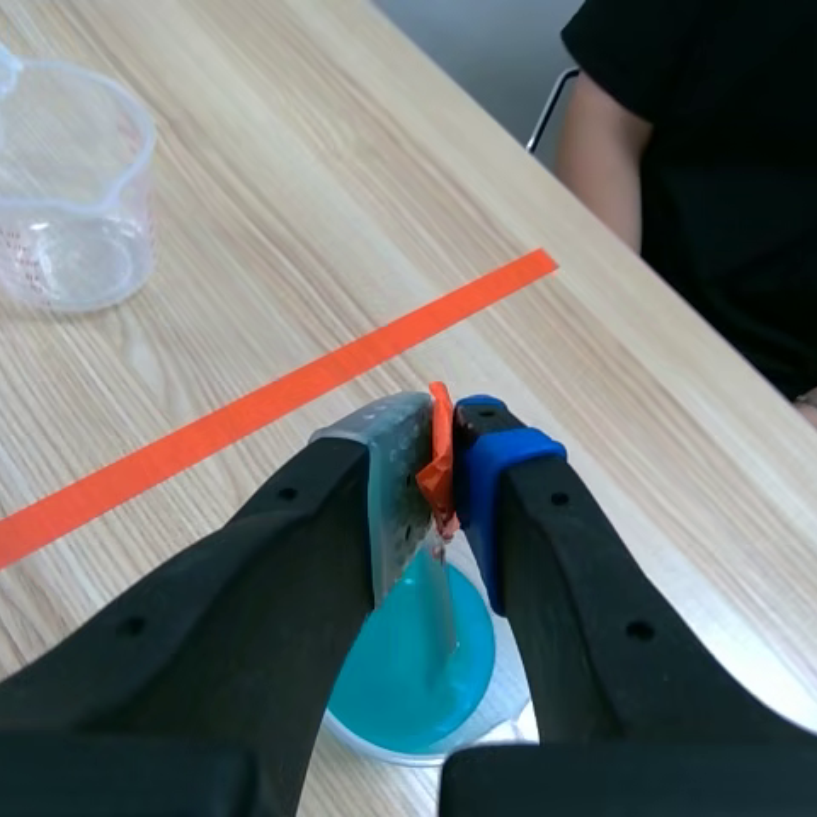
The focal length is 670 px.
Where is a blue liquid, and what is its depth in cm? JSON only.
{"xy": [400, 697], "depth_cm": 26.5}
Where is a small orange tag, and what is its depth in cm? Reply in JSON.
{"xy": [434, 477], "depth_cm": 11.9}
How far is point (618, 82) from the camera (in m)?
0.575
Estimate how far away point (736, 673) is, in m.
0.339
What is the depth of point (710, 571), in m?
0.366
